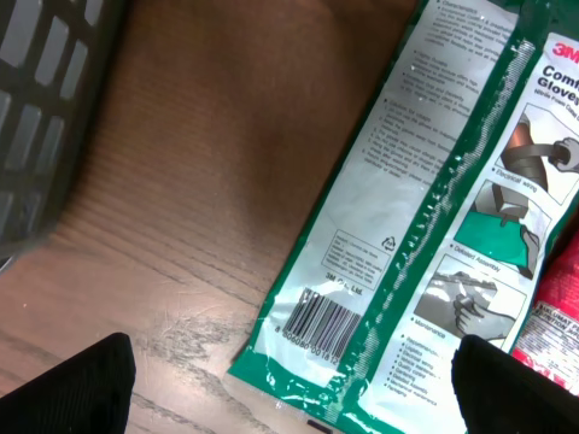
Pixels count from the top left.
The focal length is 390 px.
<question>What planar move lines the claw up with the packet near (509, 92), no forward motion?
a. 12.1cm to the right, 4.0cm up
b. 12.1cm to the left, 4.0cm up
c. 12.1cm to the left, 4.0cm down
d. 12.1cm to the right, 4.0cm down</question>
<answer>a.</answer>
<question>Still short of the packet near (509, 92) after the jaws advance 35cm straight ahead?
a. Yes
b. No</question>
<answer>b.</answer>
